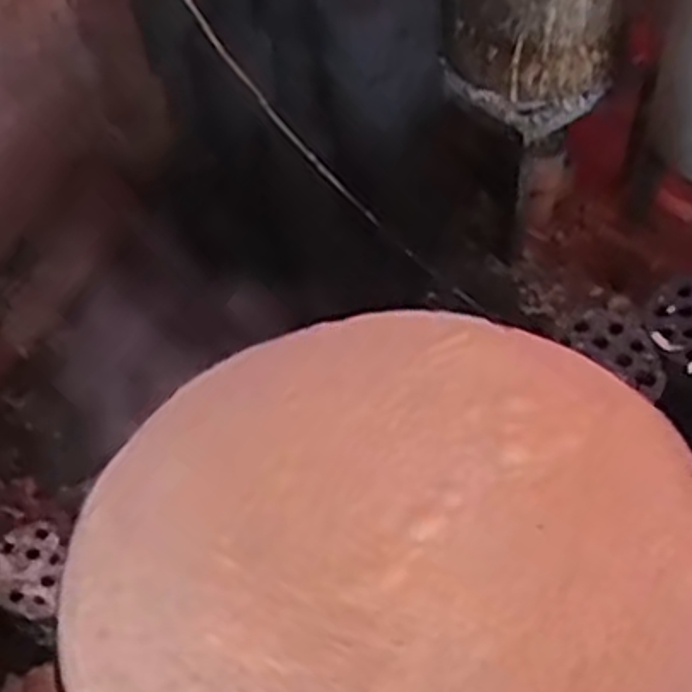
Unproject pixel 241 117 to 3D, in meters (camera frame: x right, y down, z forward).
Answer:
(-0.141, -0.324, 1.535)

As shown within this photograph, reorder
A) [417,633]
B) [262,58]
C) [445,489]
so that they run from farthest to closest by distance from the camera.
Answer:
[262,58] > [445,489] > [417,633]

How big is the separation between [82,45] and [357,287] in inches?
31.20

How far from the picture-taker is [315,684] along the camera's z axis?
515mm

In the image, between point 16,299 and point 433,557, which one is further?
point 16,299

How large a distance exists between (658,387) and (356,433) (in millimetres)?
294

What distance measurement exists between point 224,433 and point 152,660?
0.149m

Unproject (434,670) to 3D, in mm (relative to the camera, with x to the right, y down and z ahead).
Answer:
(47, 177, 513)

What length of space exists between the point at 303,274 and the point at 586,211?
0.739 meters

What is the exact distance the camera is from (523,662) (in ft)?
1.683

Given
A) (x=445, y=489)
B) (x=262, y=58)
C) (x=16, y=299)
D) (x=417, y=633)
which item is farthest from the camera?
(x=16, y=299)

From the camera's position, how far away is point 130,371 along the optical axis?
1.976m

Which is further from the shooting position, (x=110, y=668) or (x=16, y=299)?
(x=16, y=299)

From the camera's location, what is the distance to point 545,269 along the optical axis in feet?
6.665

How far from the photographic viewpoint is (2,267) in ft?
6.137

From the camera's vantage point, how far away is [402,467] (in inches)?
23.94

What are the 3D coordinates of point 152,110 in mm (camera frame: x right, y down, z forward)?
(-374, -462, 2167)

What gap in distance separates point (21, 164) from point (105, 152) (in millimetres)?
223

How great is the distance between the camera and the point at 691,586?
53.8cm

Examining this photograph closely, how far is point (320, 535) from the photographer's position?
0.582m

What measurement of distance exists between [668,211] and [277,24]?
115.0cm

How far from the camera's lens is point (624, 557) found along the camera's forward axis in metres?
0.556

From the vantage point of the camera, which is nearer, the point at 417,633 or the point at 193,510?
the point at 417,633
